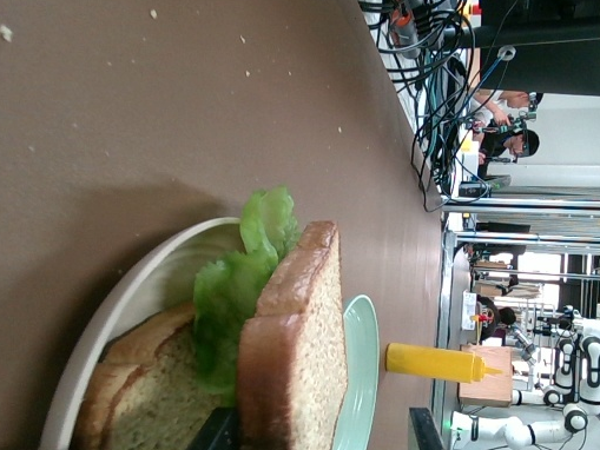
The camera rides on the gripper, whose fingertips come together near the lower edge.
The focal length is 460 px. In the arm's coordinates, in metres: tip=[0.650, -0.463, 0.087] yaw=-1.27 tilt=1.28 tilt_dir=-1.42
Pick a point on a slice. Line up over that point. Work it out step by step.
Slice: pixel (291, 359)
Spot straight below the gripper: (304, 425)
Offset right in the image: about -0.011 m
Offset up in the image: about 0.032 m
Image right, in the arm's axes = (cos(yaw), sin(yaw)) = (cos(-1.27), sin(-1.27)) = (0.296, -0.955)
Image up, in the arm's axes = (-sin(yaw), cos(yaw)) = (0.955, 0.296)
Move = offset right * image right + offset up * image up = -0.011 * (0.296, -0.955) + 0.032 * (0.955, 0.296) = (0.027, 0.020) m
New position = tip + move = (0.650, -0.463) + (0.027, 0.020) = (0.677, -0.443) m
Distance to move = sqrt(0.027^2 + 0.020^2) = 0.034 m
Lined up before the move (within 0.02 m)? 0.034 >= 0.02, so no
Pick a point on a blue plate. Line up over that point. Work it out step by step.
Blue plate: pixel (362, 330)
Spot straight below the gripper: (304, 425)
Offset right in the image: about 0.319 m
Offset up in the image: about -0.099 m (measured parallel to the ground, though from here the point appears above the landing spot)
Image right, in the arm's axes = (cos(yaw), sin(yaw)) = (cos(-1.27), sin(-1.27)) = (0.296, -0.955)
Image up, in the arm's axes = (-sin(yaw), cos(yaw)) = (0.955, 0.296)
Move = offset right * image right + offset up * image up = 0.319 * (0.296, -0.955) + (-0.099) * (0.955, 0.296) = (0.000, -0.334) m
New position = tip + move = (0.650, -0.463) + (0.000, -0.334) = (0.650, -0.797) m
Distance to move = sqrt(0.000^2 + (-0.334)^2) = 0.334 m
Lined up before the move (within 0.02 m)? 0.334 >= 0.02, so no
